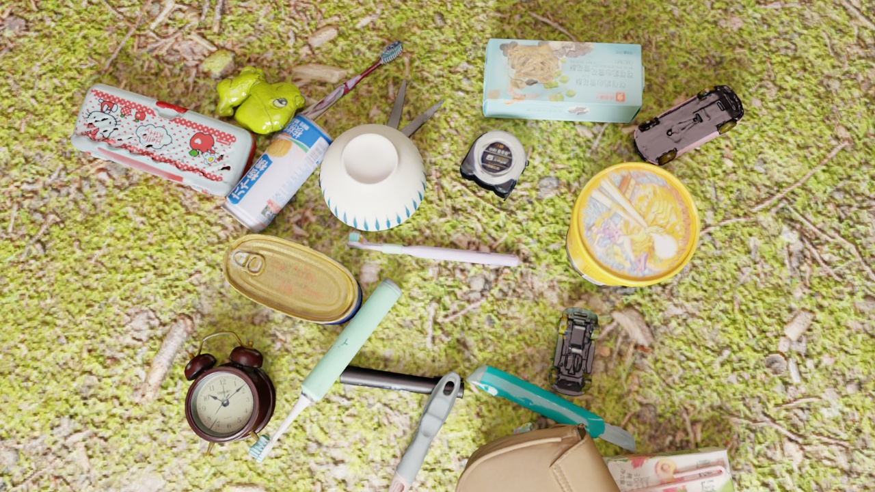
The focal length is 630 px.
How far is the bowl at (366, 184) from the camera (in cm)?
66.7
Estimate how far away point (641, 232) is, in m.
0.582
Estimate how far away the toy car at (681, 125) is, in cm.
70.3
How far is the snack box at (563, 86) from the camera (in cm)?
70.6
